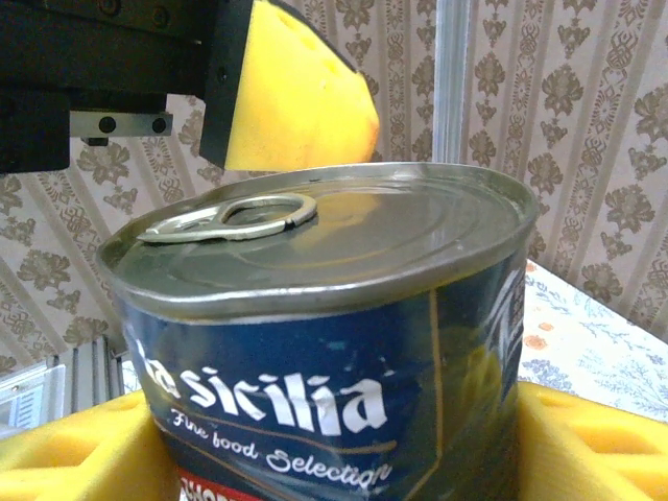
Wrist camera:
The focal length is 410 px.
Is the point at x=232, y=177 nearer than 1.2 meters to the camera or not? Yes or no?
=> yes
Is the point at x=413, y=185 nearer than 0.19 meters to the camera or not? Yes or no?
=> yes
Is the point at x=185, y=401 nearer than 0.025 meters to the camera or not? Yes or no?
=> no
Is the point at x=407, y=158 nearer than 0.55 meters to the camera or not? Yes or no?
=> no
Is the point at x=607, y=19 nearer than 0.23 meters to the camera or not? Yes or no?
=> no
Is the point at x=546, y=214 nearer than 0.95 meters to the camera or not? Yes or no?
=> yes
